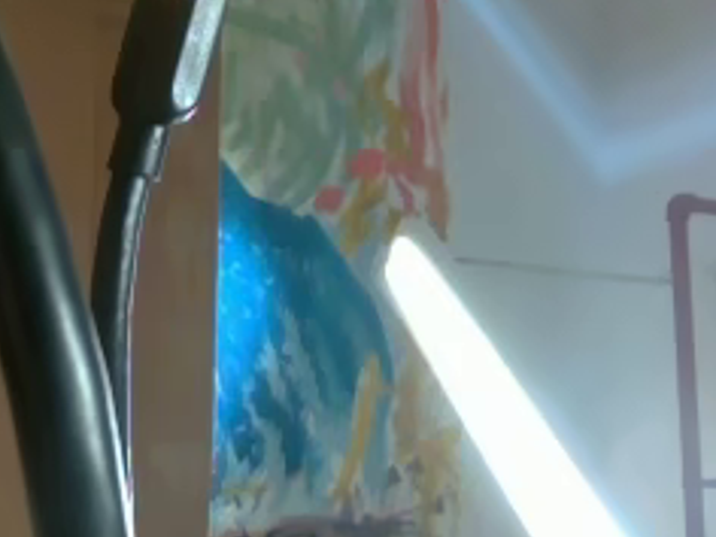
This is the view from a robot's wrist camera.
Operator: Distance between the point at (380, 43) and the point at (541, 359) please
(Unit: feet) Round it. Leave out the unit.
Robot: 3
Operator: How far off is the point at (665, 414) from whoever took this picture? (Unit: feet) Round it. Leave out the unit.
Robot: 8
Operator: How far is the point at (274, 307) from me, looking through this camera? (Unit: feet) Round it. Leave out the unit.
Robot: 8
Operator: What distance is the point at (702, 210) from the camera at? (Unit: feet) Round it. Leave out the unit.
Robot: 8
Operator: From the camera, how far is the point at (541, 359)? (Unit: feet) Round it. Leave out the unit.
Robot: 8
